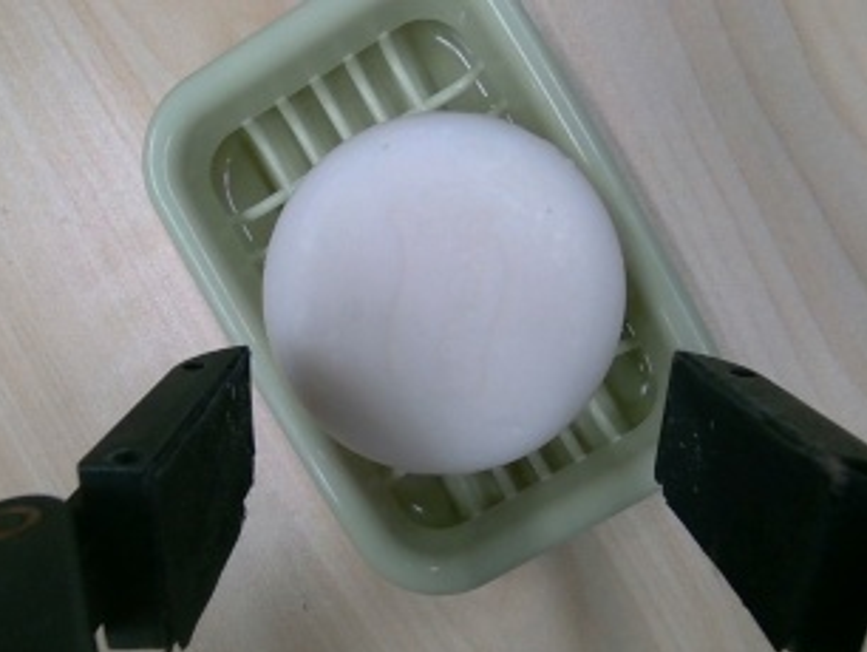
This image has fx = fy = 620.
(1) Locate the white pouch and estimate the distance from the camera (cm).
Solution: I'd need a view that shows the white pouch, and this one doesn't.
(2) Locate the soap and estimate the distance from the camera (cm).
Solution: column 443, row 290, 10.4 centimetres
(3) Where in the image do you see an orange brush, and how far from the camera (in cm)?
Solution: I don't see an orange brush.
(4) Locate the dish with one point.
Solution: column 196, row 128
